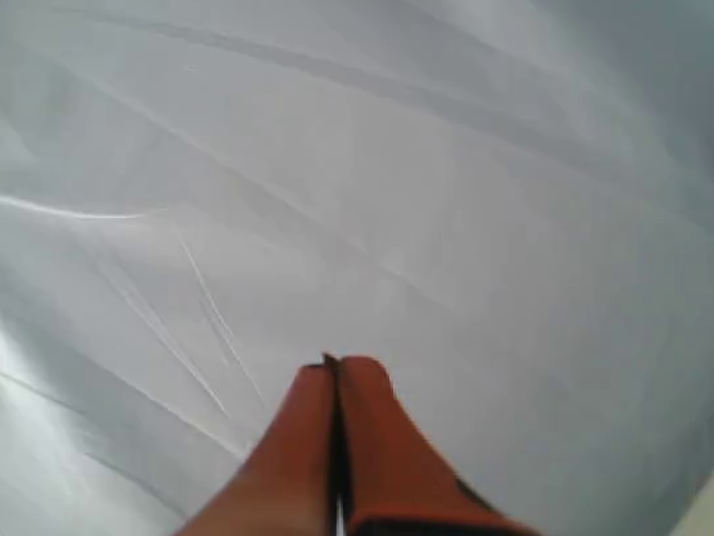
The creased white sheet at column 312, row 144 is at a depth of 0.736m.
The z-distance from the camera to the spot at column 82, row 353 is 0.762m.
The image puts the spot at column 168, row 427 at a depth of 0.759m.
